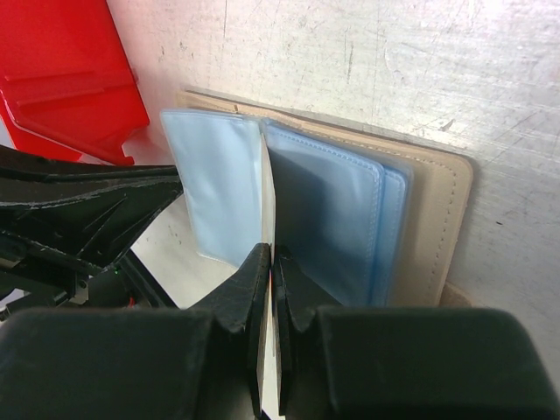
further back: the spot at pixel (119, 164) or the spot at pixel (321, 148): the spot at pixel (119, 164)
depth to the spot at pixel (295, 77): 5.0 inches
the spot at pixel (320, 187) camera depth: 4.9 inches
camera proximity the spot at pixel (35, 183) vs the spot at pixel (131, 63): the spot at pixel (35, 183)
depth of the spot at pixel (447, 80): 3.4 inches
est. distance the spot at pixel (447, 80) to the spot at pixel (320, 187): 2.1 inches
